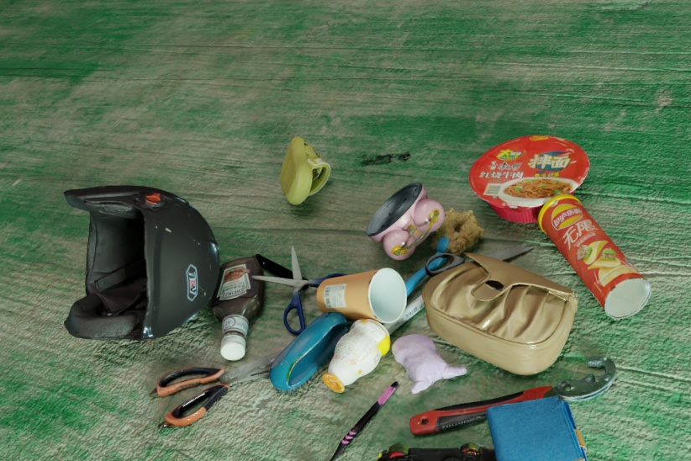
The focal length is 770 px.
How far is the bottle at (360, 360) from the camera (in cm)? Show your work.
Edges: (381, 323), (329, 388)
Real size across the view ≈ 11.5 cm
Apparent size = √((381 − 329)² + (388 − 323)²) = 83 px
Distance = focal length × real size / apparent size = 770 × 11.5 / 83 = 106.7 cm
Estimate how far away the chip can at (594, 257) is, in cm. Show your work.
Edges: (545, 202), (639, 311)
Real size across the view ≈ 20.6 cm
Apparent size = √((639 − 545)² + (311 − 202)²) = 144 px
Distance = focal length × real size / apparent size = 770 × 20.6 / 144 = 110.2 cm
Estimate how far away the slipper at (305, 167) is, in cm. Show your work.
Edges: (287, 146), (324, 185)
Real size across the view ≈ 9.8 cm
Apparent size = √((324 − 287)² + (185 − 146)²) = 54 px
Distance = focal length × real size / apparent size = 770 × 9.8 / 54 = 139.7 cm
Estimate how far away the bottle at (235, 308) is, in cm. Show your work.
Edges: (238, 258), (238, 360)
Real size across the view ≈ 15.9 cm
Apparent size = 360 − 258 = 102 px
Distance = focal length × real size / apparent size = 770 × 15.9 / 102 = 120.0 cm
